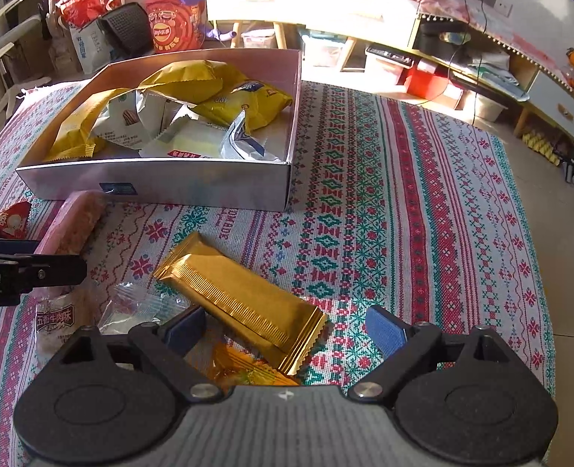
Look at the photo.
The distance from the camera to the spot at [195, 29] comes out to 973 millimeters.
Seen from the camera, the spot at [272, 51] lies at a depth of 263 millimeters.
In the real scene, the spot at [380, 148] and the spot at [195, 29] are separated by 1236 millimeters, point to point.
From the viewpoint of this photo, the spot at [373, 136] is 253 millimeters away.
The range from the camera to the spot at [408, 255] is 185 millimeters.
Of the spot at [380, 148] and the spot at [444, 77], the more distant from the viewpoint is the spot at [444, 77].
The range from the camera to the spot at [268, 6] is 779 millimeters.
